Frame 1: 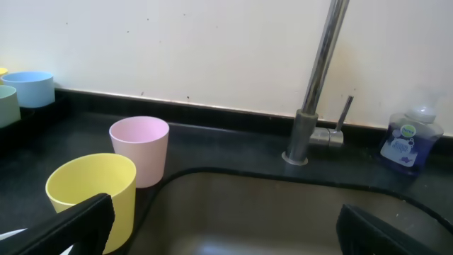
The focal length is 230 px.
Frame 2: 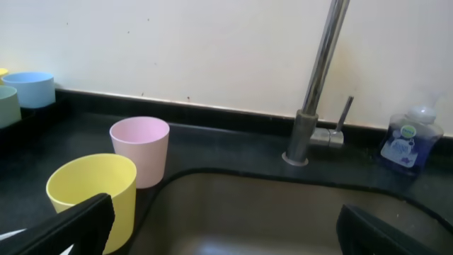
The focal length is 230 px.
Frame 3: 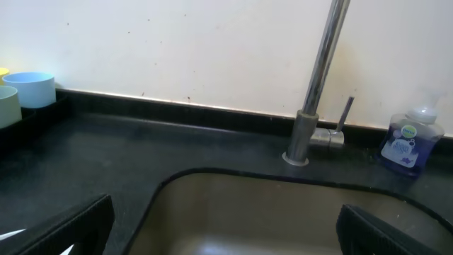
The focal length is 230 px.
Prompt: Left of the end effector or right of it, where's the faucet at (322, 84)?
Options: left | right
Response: right

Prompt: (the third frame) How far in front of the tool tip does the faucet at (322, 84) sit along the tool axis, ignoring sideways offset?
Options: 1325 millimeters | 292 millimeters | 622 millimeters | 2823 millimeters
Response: 292 millimeters

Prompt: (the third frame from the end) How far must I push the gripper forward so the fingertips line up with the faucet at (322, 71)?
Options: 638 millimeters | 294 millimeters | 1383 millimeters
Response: 294 millimeters

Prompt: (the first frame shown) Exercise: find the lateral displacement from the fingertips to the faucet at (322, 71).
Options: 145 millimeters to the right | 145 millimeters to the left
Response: 145 millimeters to the right

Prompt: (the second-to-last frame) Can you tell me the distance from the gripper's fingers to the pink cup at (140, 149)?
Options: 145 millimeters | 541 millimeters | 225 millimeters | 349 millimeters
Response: 225 millimeters

